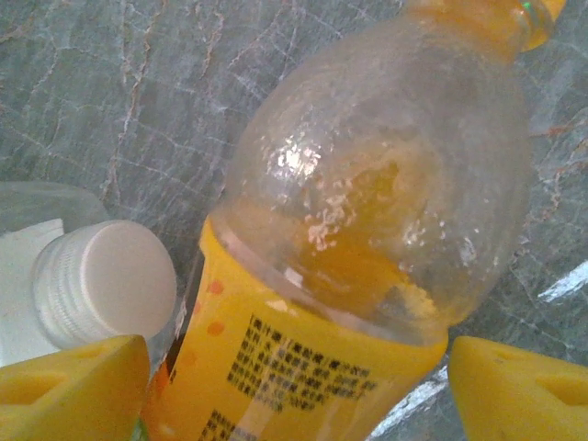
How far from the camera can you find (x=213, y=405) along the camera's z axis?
0.07 meters

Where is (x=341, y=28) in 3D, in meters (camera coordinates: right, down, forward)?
(0.014, -0.060, 0.114)

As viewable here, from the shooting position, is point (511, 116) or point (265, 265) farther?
point (511, 116)

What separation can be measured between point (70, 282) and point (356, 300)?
79mm

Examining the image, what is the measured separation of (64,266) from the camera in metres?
0.10

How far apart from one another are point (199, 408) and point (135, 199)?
0.308 ft

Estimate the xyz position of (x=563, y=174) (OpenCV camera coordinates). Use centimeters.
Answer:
(7.6, -1.2, 10.1)

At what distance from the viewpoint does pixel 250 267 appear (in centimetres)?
6.6

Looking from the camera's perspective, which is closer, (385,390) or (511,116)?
(385,390)

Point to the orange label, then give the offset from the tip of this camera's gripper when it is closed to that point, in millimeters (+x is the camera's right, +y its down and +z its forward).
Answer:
[303,354], offset (1, -10, -28)

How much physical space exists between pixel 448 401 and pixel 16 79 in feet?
0.69

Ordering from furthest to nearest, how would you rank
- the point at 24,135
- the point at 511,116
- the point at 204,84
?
1. the point at 24,135
2. the point at 204,84
3. the point at 511,116

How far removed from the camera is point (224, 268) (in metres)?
0.07

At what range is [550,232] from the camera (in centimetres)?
10.4

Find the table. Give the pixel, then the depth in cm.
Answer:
(110, 92), 14.0 cm

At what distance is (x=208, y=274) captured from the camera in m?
0.07

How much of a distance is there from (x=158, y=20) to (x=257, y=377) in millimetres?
128

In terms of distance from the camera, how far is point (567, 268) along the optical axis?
0.10 meters

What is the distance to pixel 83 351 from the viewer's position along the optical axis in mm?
80
